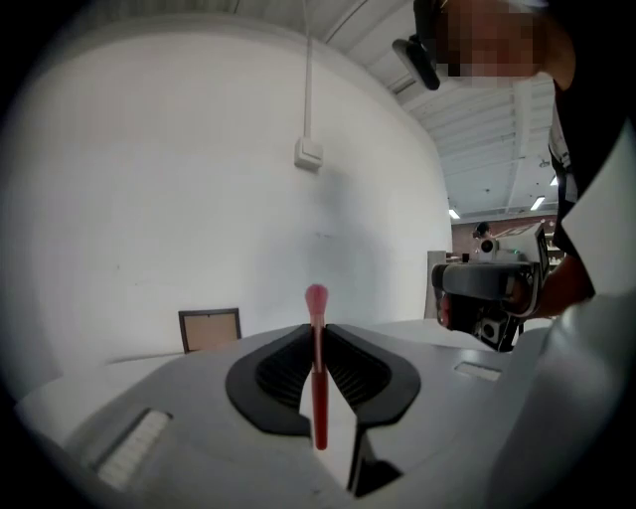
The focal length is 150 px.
Query: So how far away from us is the point at column 262, row 139 in this picture? Reply in plain English.
Result: It's about 404 millimeters away.
Query: What's the distance to the white switch box from the camera position? Reply in plain English. Not visible? Then just say "none".
Result: The white switch box sits about 434 millimeters away.
Query: If I drew a straight line from the point at column 371, row 280 to the point at column 361, row 275, how long would it be? Reply in plain English.
Result: That's roughly 67 millimeters.
